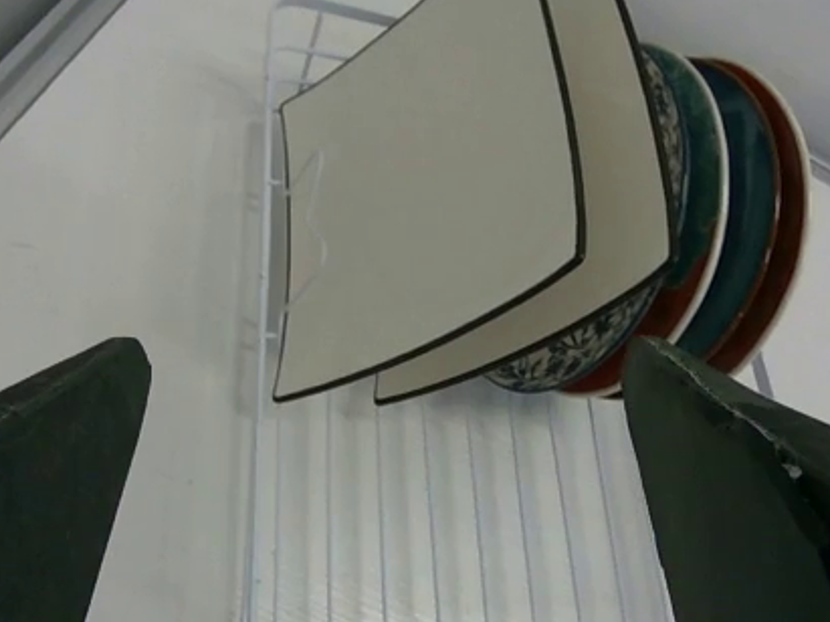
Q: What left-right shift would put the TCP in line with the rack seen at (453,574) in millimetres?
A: right: 30
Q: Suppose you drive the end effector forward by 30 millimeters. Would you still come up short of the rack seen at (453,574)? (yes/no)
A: yes
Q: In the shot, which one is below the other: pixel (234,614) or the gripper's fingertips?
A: pixel (234,614)
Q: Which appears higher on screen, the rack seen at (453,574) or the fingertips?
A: the fingertips
